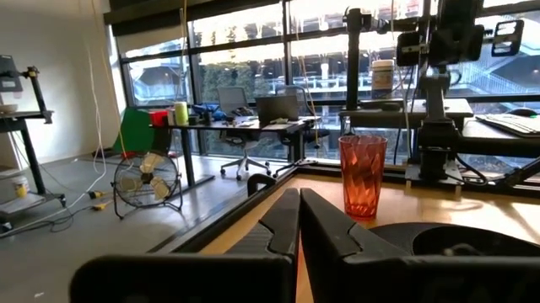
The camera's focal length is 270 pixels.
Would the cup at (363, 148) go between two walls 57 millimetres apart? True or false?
False
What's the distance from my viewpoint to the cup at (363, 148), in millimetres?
Around 522 millimetres
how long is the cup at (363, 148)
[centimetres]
Around 17.0 centimetres
